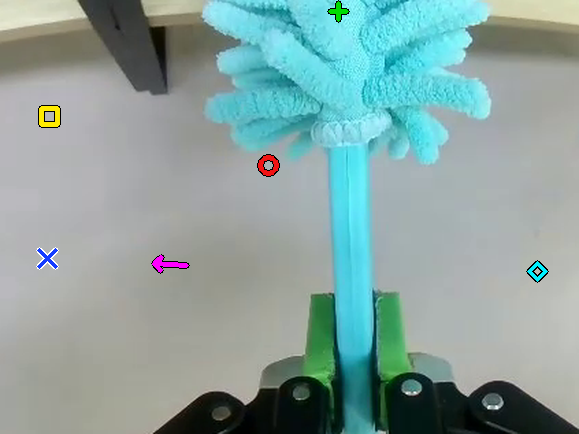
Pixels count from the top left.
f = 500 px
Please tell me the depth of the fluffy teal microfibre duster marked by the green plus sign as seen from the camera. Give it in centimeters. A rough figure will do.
9
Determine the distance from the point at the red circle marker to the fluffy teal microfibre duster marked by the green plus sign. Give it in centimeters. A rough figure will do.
26
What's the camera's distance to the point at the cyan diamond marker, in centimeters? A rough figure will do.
40
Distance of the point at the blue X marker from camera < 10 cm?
no
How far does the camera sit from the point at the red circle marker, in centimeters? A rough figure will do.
35
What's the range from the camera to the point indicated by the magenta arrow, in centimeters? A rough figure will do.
34
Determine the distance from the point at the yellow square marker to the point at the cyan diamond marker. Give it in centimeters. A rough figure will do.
42
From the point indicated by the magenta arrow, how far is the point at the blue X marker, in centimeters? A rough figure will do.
8
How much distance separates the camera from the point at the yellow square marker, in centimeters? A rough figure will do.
32
